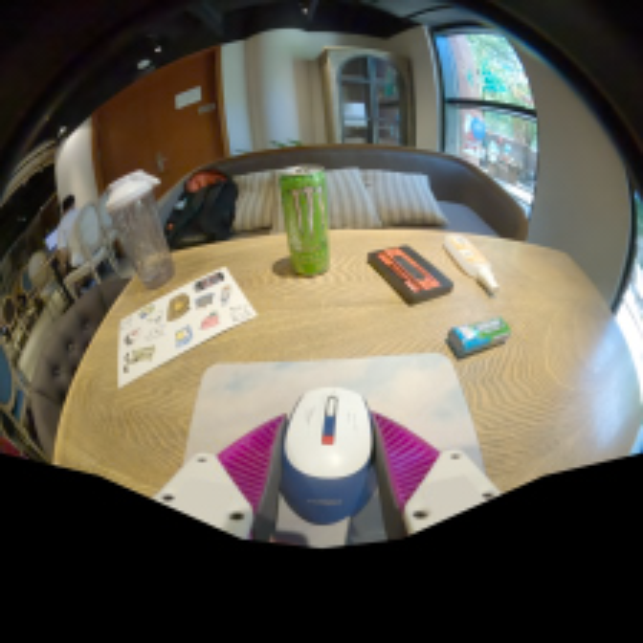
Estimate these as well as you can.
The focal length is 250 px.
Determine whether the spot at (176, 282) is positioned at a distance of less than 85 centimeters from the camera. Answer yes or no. Yes.
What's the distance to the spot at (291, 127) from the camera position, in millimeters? Roughly 2013 millimeters.
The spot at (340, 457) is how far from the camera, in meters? Close to 0.11 meters.
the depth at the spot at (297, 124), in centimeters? It's roughly 200 centimeters from the lens.
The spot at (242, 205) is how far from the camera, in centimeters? Approximately 110 centimeters.
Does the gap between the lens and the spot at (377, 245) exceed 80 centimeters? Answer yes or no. No.
